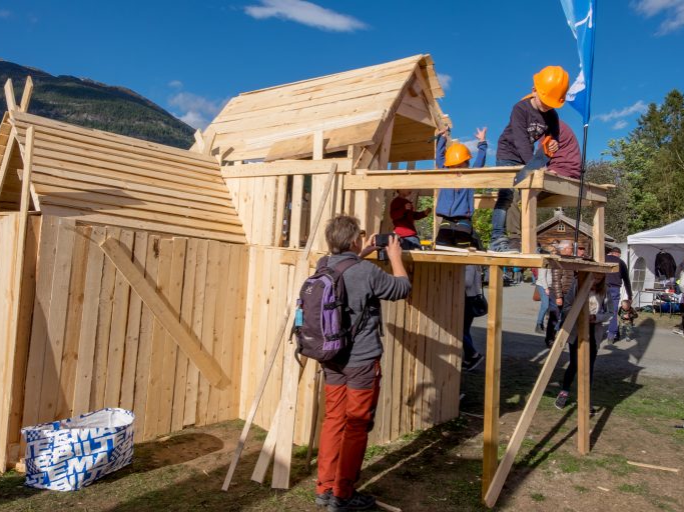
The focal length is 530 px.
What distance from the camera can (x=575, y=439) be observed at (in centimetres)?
627

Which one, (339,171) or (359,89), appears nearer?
(339,171)

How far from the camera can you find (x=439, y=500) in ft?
15.0

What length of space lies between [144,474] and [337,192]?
3.40 m

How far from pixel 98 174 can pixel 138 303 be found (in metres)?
1.71

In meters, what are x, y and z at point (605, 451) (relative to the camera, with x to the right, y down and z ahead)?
(2.93, 2.18, 5.92)

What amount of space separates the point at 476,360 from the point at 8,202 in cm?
693

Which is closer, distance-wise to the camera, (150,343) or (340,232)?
(340,232)

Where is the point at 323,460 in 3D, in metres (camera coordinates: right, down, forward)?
(-0.14, 1.63, 4.23)

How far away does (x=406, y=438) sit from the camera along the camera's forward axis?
20.1 feet

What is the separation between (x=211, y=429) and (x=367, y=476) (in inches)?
81.8

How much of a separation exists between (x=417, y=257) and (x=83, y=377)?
3478mm

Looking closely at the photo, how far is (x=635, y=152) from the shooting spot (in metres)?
50.6

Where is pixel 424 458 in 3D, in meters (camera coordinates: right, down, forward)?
(0.86, 2.13, 5.59)

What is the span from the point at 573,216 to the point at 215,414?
50.7 meters

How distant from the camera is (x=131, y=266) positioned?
18.3 feet

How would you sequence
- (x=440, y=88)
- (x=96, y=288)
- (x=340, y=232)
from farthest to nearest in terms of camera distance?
(x=440, y=88)
(x=96, y=288)
(x=340, y=232)

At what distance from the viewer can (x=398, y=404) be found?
6.06 m

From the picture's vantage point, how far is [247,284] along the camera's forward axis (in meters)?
6.60

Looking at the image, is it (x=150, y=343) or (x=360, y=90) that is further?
(x=360, y=90)

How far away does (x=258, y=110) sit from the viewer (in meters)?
8.54

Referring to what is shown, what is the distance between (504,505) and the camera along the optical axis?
14.9ft

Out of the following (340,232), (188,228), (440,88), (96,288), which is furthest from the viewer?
(440,88)
